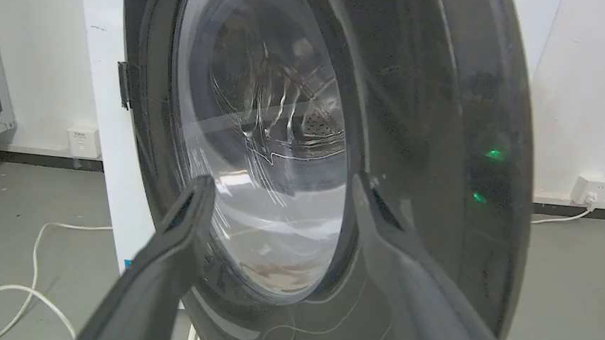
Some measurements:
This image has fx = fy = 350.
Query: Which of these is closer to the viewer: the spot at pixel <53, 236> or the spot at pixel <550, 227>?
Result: The spot at pixel <53, 236>
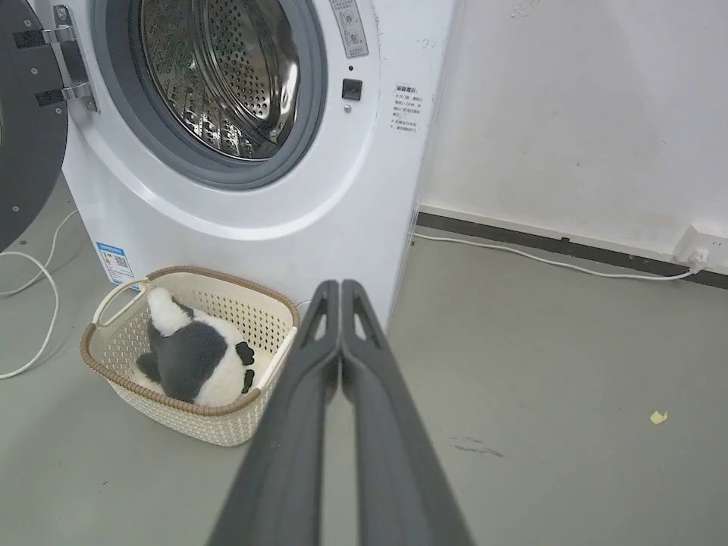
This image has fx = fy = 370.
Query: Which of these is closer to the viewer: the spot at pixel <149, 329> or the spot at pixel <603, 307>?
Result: The spot at pixel <149, 329>
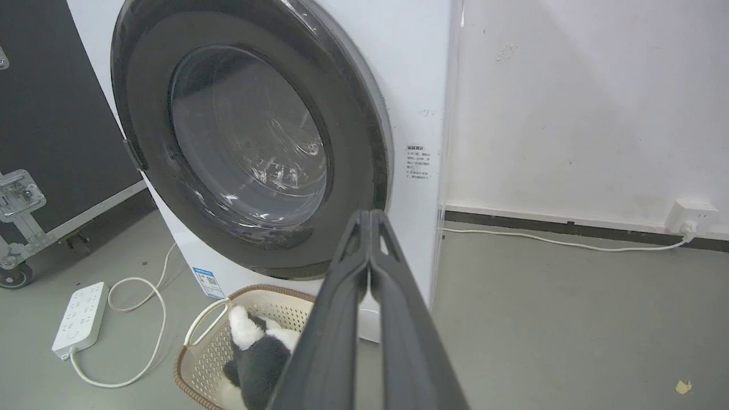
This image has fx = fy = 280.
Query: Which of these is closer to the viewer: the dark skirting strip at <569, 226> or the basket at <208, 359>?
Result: The basket
